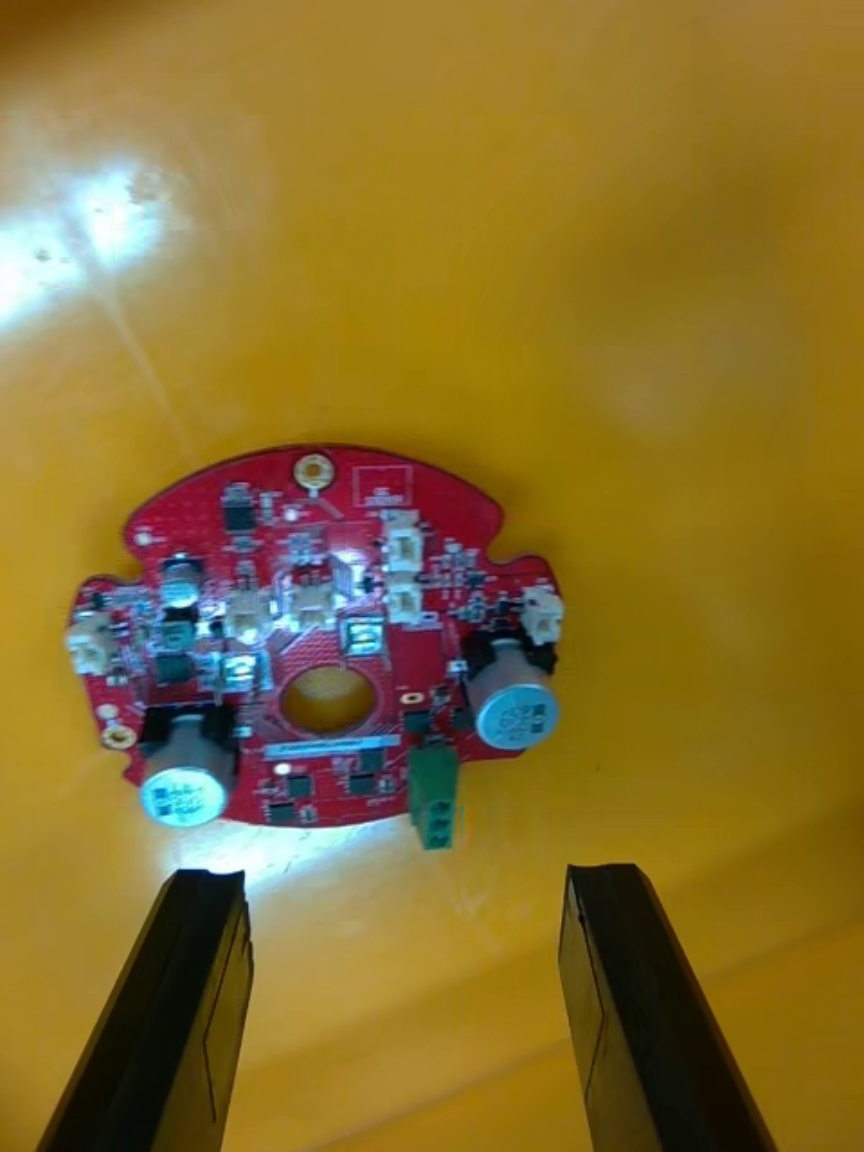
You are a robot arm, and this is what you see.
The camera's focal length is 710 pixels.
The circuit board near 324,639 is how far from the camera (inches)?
5.3 in

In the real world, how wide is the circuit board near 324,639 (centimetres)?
8.9 cm

